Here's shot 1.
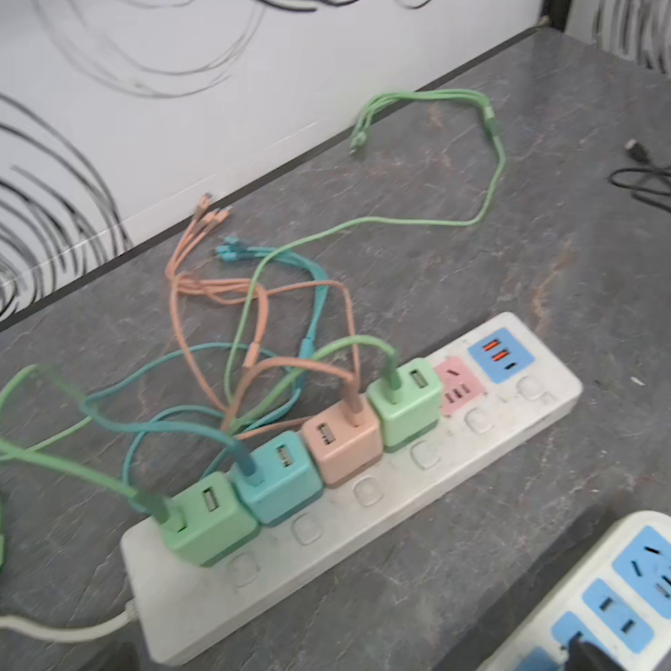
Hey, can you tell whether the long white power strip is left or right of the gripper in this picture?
Right
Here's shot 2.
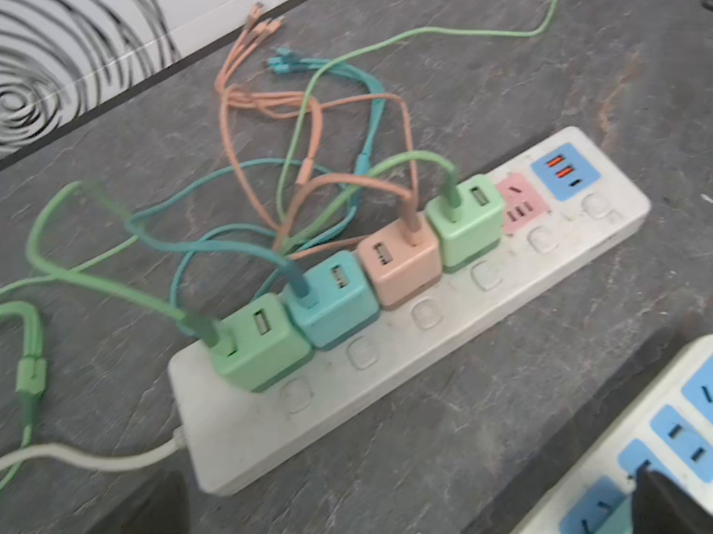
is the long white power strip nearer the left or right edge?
Right
